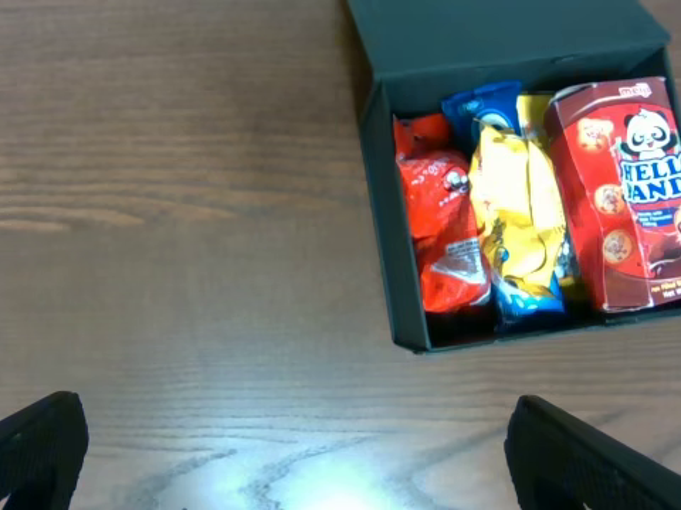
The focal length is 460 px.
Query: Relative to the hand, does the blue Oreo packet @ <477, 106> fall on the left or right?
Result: right
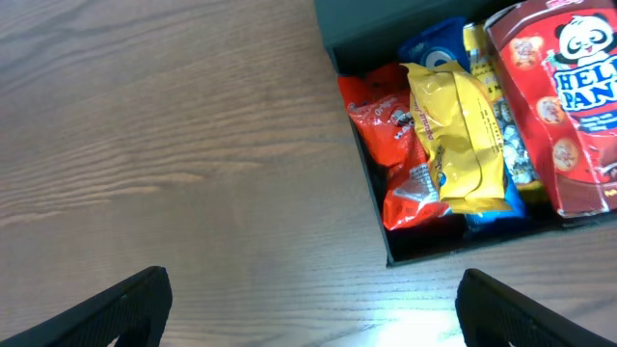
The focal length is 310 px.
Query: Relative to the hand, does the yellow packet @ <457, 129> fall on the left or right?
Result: right
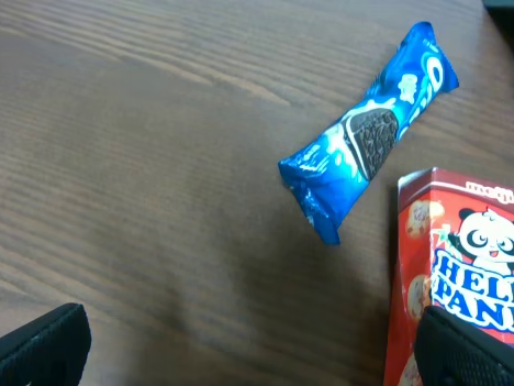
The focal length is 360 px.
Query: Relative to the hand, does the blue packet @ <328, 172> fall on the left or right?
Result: right
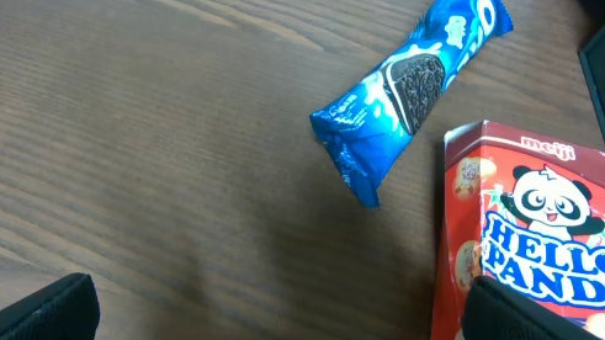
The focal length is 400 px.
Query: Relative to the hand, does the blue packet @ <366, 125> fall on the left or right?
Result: right
